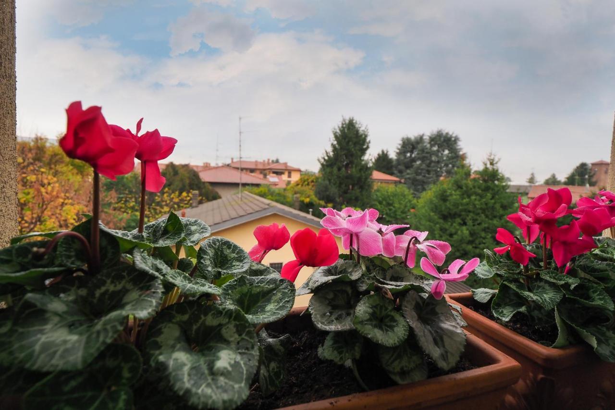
How far away from the viewer does the cyclamen plant seen at (386, 299) sit? [millimeters] Digits only.
429
Along the viewing direction, how far away is the terracotta planter seen at (434, 388)? [millimeters] Digits only.
411
In this picture, how far from the camera is the spot at pixel (451, 333)? [millimeters] Digits only.
426
Need depth of the heart-shaped leaf seen at (207, 356) from the camera. [millimeters] Digits only.
371
Of the spot at pixel (5, 200) and the spot at pixel (62, 345), which is a longer way from the camera?
spot at pixel (5, 200)
How far off is the spot at pixel (410, 349) from whoever took this picture? [millimeters] Digits only.
424
